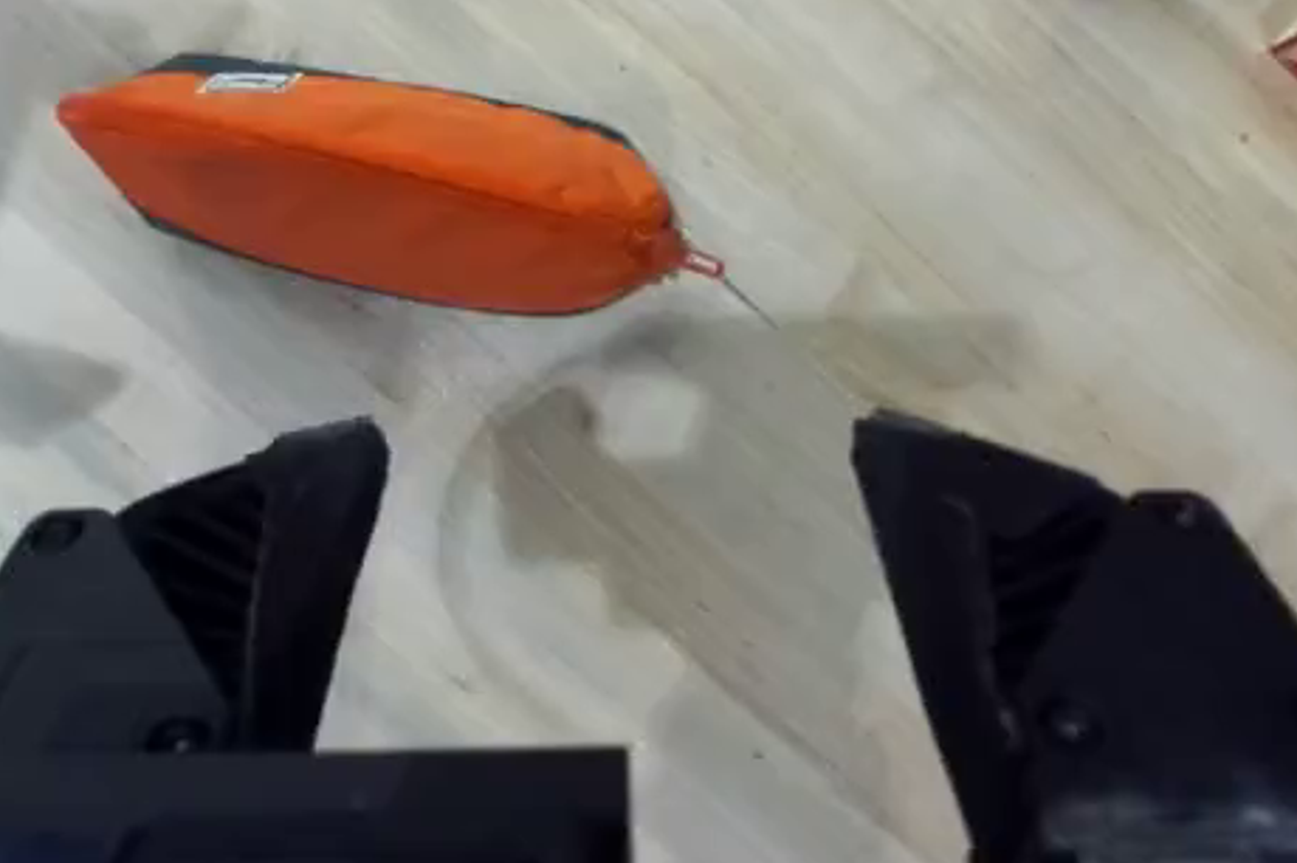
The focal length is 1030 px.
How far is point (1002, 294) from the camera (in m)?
0.448
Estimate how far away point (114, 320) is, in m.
0.455
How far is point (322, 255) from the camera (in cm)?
40.3
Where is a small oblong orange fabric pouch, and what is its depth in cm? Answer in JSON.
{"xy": [421, 193], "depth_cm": 36.7}
